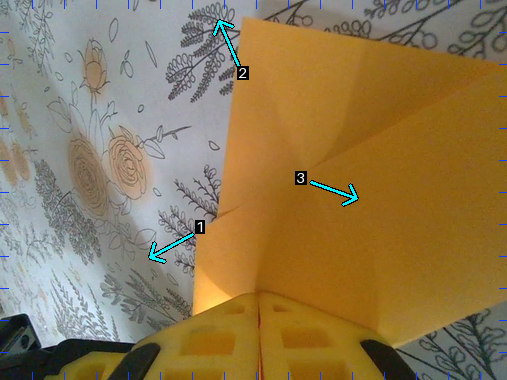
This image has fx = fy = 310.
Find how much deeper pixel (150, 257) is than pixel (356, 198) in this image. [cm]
approximately 6.8 centimeters

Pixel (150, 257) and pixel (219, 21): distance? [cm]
approximately 9.6 centimeters

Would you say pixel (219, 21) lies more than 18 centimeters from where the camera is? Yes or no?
no

